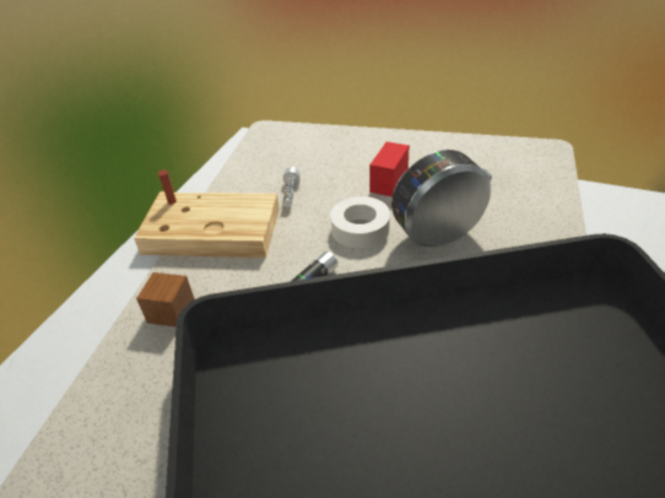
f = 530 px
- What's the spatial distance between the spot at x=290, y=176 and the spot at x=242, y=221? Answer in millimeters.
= 93
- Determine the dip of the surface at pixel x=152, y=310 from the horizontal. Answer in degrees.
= 90
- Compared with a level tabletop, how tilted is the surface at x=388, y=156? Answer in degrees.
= 0
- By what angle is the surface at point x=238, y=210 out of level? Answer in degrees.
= 0
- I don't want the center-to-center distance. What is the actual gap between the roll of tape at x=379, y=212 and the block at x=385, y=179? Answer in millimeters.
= 32
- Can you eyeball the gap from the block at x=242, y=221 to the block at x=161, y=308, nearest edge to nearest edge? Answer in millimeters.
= 54
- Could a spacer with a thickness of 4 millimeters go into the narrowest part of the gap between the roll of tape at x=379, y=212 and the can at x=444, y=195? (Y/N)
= Y.
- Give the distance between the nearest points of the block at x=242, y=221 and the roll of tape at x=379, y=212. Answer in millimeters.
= 57
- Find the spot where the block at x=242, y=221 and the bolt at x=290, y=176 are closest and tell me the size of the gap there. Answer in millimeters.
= 4
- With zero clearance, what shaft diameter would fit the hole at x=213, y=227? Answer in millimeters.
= 20
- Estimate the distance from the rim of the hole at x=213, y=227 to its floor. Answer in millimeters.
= 3
